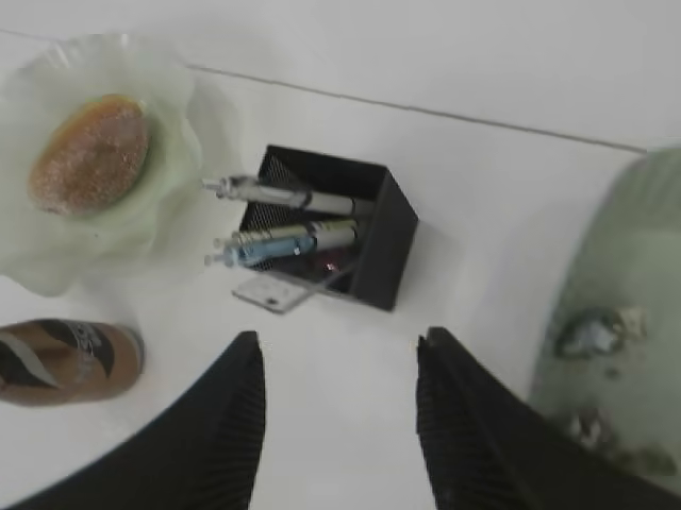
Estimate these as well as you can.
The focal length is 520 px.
For the fingertips to be even with the bread at (90,162), the arm must advance 28.8 cm.
With the gripper as reference, the bread at (90,162) sits to the left.
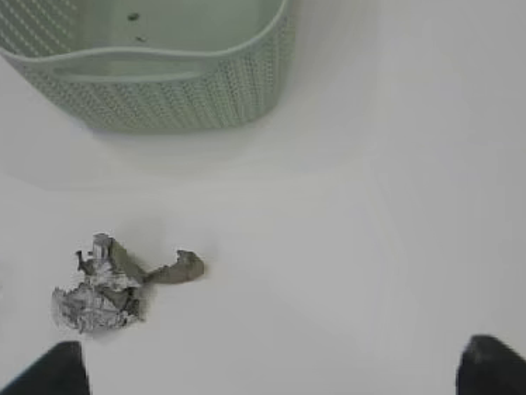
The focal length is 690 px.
For the fingertips to be even with the paper at (106,302), the arm must advance 20.4 cm.
With the gripper as reference, the paper at (106,302) sits to the left.
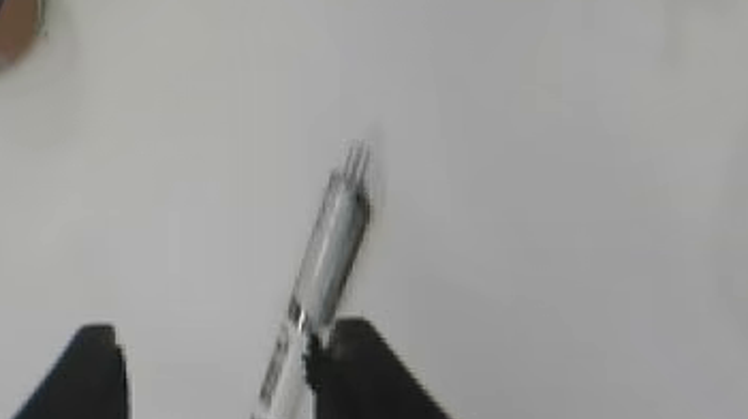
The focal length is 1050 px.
For the fingertips to be even with the grey pen at (345,214), the arm must advance 18.5 cm.
With the gripper as reference, the grey pen at (345,214) sits to the right.
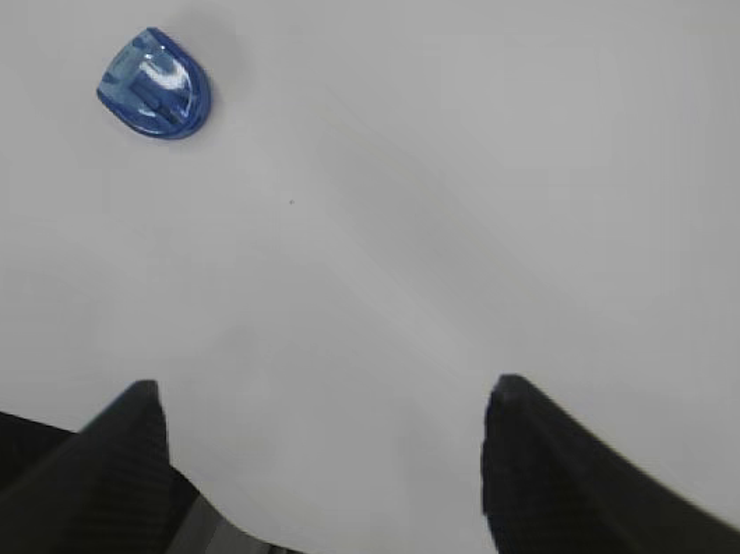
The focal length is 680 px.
For the fingertips to be even with the blue pencil sharpener at (155,88), the arm must advance 17.1 cm.
With the gripper as reference, the blue pencil sharpener at (155,88) sits to the left.
